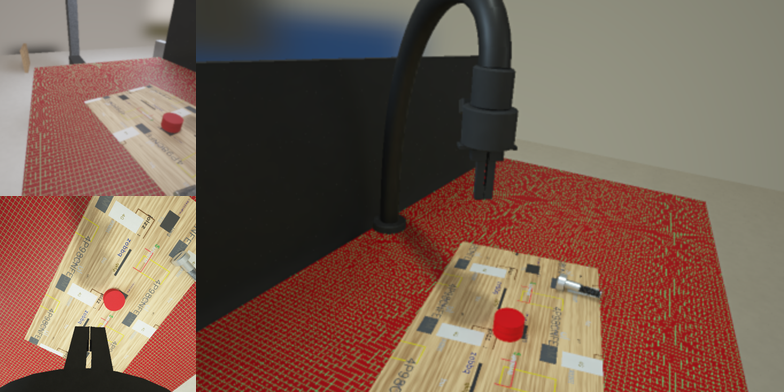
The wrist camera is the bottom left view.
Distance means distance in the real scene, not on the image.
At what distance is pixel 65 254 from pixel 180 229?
11.92 inches

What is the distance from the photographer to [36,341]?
0.419m

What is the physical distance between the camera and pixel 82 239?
361mm

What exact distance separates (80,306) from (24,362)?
0.935 ft

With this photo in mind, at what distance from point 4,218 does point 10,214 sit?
0.74 inches

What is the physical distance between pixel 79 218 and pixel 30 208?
0.399 feet

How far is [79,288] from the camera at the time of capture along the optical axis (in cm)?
38.9

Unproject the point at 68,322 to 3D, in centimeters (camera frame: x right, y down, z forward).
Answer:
(-9.2, 9.1, 41.0)

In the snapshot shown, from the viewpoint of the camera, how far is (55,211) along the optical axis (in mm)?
344

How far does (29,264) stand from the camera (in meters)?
0.367

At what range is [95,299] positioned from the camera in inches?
15.67

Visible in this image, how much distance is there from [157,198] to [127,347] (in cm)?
41.5

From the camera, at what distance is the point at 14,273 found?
370mm

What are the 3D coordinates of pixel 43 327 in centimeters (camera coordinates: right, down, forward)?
(-17.3, 10.6, 40.9)

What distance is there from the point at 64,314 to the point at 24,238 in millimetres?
232

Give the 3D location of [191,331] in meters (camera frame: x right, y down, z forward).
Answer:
(0.295, 0.119, 0.438)

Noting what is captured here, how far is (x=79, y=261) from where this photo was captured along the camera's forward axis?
14.67 inches

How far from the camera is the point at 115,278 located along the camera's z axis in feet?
1.272
